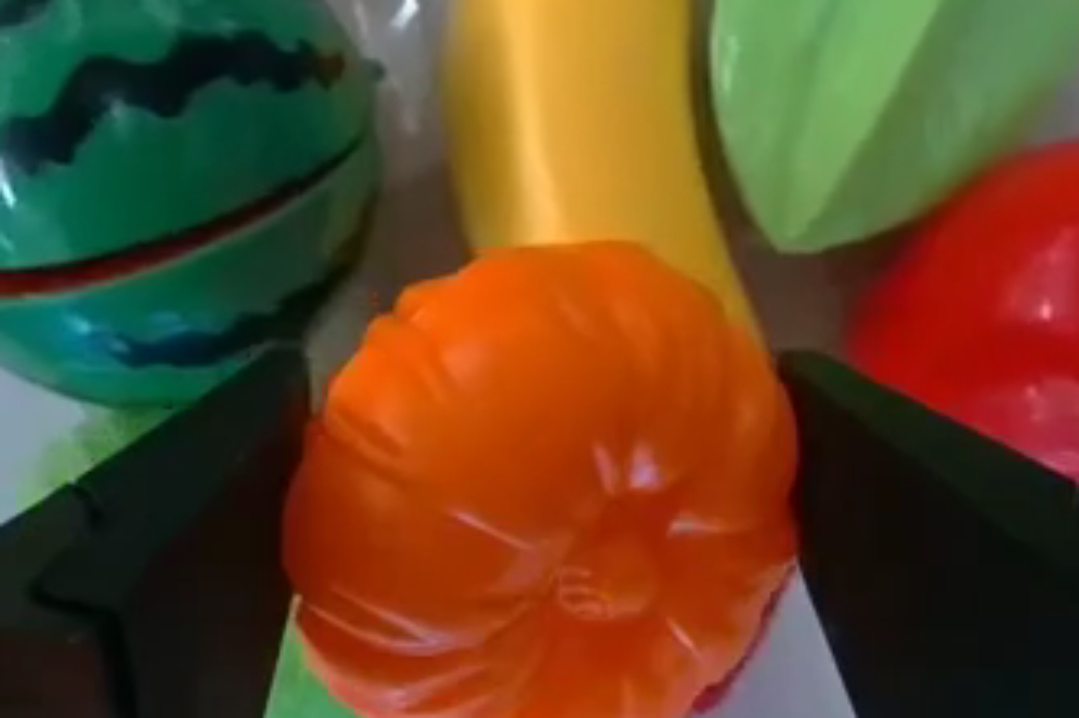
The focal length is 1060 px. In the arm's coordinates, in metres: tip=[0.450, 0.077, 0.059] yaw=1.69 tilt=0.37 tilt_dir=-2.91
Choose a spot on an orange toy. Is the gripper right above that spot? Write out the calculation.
Orange toy: at (544, 505)
Going straight down, the gripper lands at: (562, 405)
Error right in the image ≈ -0.003 m
Error up in the image ≈ -0.006 m
Image right, in the arm's axes = (cos(yaw), sin(yaw)) = (cos(1.69), sin(1.69)) = (-0.119, 0.993)
Image up, in the arm's axes = (-sin(yaw), cos(yaw)) = (-0.993, -0.119)
Move = error right · image right + error up · image up = -0.003 · (-0.119, 0.993) + (-0.006) · (-0.993, -0.119) = (0.006, -0.002) m
Target = tip + move = (0.450, 0.077) + (0.006, -0.002) = (0.456, 0.075) m
Distance to move = √(0.006² + (-0.002)²) = 0.006 m
Lined up (within 0.02 m)? 0.006 < 0.02, so yes
